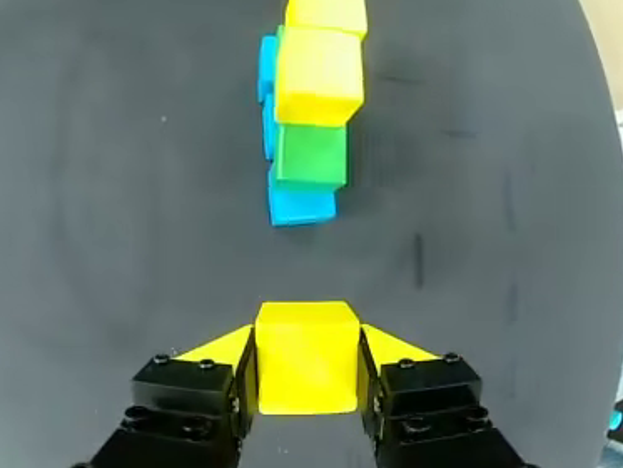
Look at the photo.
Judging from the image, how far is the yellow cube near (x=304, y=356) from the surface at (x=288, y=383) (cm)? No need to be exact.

That's roughly 1 cm.

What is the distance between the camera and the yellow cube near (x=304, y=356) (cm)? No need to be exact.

The depth is 10 cm.

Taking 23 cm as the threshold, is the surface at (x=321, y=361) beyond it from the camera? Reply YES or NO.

NO.

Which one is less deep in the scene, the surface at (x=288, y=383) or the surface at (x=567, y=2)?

The surface at (x=288, y=383).

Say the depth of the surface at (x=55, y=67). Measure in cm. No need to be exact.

Around 17 cm.

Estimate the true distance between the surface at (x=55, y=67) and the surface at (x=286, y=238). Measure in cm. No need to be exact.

approx 20 cm

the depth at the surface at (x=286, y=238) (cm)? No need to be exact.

Approximately 20 cm.

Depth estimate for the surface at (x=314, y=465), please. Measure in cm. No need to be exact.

Close to 20 cm.

